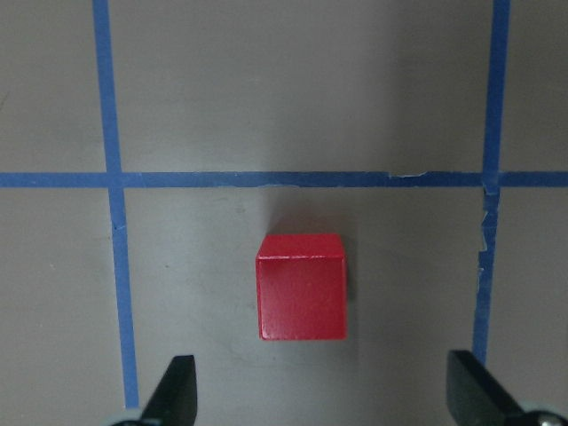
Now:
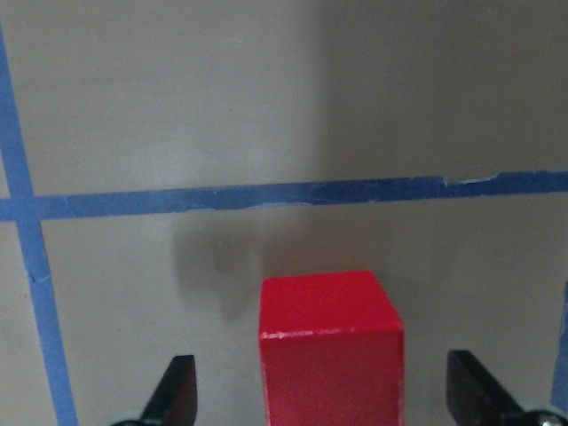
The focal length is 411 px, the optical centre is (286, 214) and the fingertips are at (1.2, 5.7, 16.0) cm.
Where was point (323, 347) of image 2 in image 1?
[294, 266]
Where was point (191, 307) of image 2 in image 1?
[215, 253]
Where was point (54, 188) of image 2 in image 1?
[134, 167]
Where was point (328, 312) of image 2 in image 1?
[300, 248]
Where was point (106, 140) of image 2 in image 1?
[170, 138]
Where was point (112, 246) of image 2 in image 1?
[167, 207]
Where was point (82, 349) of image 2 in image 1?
[142, 277]
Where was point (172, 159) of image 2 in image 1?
[210, 152]
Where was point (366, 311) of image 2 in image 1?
[326, 250]
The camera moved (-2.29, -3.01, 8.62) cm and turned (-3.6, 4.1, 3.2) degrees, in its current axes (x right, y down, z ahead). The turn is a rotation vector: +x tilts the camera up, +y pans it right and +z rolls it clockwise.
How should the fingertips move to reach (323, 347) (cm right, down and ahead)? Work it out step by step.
Same point in image 1: (294, 266)
Lens distortion: small
Corrected for the turn = (294, 266) rotated by (3.6, -4.1, -3.2) degrees = (267, 240)
Shift in y = 240 - 347 = -107 px
Pixels from centre = 240 - 214 = 26 px
Depth = (focal length × move down - pixels from centre × move ahead) / shift = (411 × (-3.01) - 26 × 8.62) / (-107) = (-1237.11 - 224.12) / (-107) = -1461.23 / (-107) = 13.7 cm
Right of the camera = (x - centre x) × depth / focal length = (323 - 286) × 13.7 / 411 = 1.2 cm
Down from the camera = (y - centre y) × depth / focal length = (347 - 214) × 13.7 / 411 = 4.4 cm
Offset = (right, down, depth) - fingertips = (1.2, 4.4, 13.7) - (1.2, 5.7, 16.0) = (0.0, -1.3, -2.3) cm
Between the fingers? maybe
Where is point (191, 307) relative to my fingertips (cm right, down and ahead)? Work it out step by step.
Same point in image 1: (215, 253)
Lens distortion: small
Corrected for the turn = (215, 253) rotated by (3.6, -4.1, -3.2) degrees = (186, 232)
Shift in y = 232 - 307 = -75 px
Pixels from centre = 232 - 214 = 18 px
Depth = (focal length × move down - pixels from centre × move ahead) / shift = (411 × (-3.01) - 18 × 8.62) / (-75) = (-1237.11 - 155.16) / (-75) = -1392.27 / (-75) = 18.6 cm
Right of the camera = (x - centre x) × depth / focal length = (191 - 286) × 18.6 / 411 = -4.3 cm
Down from the camera = (y - centre y) × depth / focal length = (307 - 214) × 18.6 / 411 = 4.2 cm
Offset = (right, down, depth) - fingertips = (-4.3, 4.2, 18.6) - (1.2, 5.7, 16.0) = (-5.5, -1.5, 2.6) cm
Between the fingers? no
